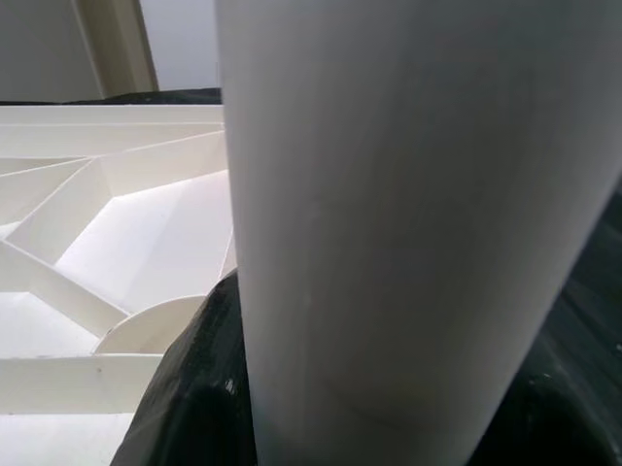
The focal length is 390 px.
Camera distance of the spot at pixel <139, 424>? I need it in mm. About 58 mm
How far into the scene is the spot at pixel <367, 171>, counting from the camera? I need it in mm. About 47 mm
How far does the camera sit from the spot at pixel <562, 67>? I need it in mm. About 43 mm
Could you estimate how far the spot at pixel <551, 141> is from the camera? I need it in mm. About 46 mm
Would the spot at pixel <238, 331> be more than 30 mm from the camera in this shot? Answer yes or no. Yes
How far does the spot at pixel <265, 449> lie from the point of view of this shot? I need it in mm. About 63 mm
